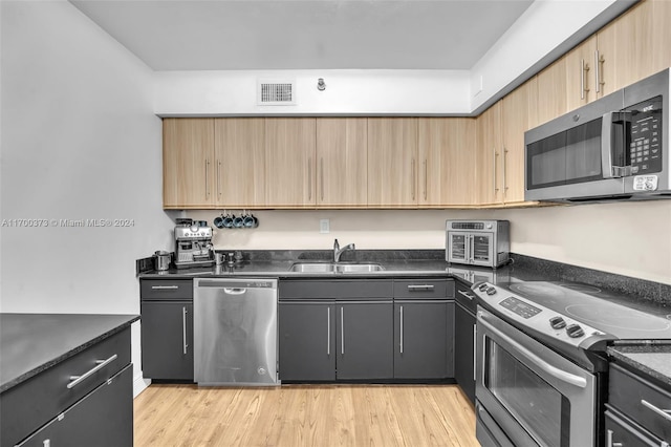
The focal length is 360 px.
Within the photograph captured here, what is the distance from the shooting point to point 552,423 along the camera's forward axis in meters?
1.35

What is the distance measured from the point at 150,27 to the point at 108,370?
203 cm

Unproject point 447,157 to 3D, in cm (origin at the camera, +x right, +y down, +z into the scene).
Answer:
(94, -55, 301)

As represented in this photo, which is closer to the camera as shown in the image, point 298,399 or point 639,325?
point 639,325

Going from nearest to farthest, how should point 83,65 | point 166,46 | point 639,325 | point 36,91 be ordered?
point 639,325, point 36,91, point 83,65, point 166,46

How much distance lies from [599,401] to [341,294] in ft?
5.60

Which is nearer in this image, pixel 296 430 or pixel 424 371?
pixel 296 430

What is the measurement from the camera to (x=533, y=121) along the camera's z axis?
2.16 meters

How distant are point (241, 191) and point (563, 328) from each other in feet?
7.97

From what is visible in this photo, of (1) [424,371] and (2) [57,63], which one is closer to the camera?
(2) [57,63]

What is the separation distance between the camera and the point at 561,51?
187 centimetres

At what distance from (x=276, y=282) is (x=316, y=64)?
1708 millimetres

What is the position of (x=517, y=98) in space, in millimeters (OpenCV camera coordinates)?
(1188, -818, 2348)

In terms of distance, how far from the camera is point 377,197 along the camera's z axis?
3.01 meters

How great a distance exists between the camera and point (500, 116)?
2.58m

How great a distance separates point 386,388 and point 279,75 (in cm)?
258

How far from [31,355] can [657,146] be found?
1971mm

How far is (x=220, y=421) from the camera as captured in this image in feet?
7.46

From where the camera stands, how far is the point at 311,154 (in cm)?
300

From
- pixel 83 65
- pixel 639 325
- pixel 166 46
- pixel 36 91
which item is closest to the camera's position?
pixel 639 325

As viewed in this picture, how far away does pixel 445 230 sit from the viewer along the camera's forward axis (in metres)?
3.30

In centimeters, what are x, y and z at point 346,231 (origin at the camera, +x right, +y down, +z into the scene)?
(10, 7, 332)

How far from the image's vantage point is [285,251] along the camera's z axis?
129 inches
